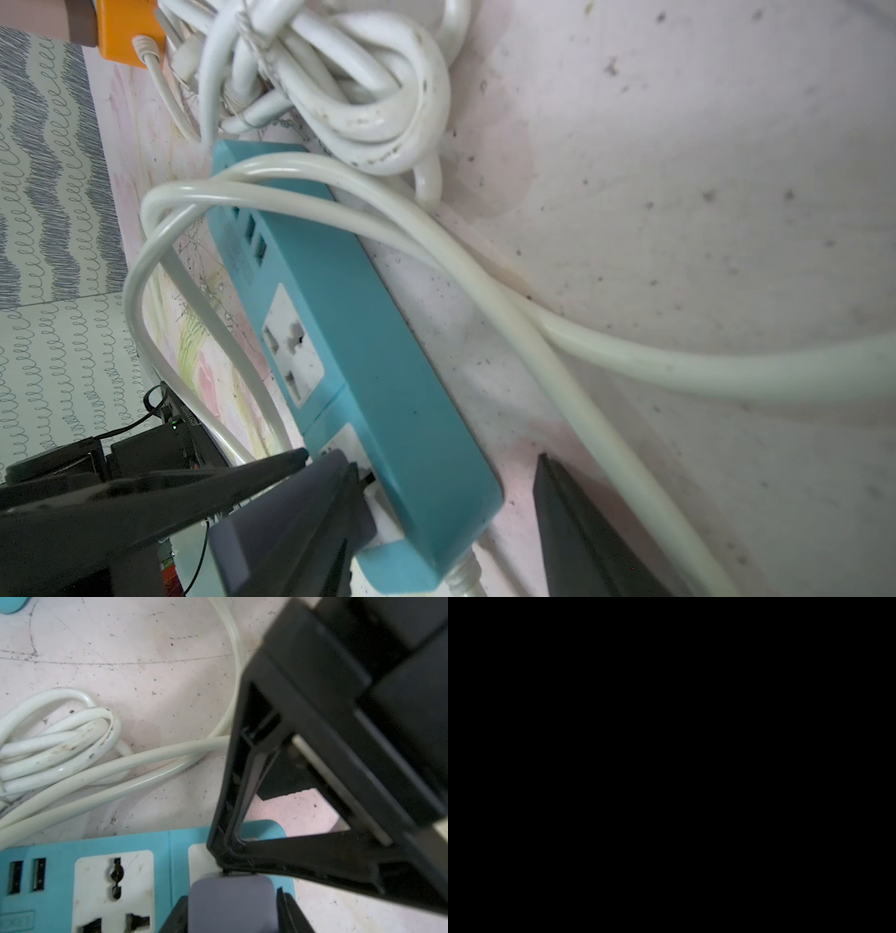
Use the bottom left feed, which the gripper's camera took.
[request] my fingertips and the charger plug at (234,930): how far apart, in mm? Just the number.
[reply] 25
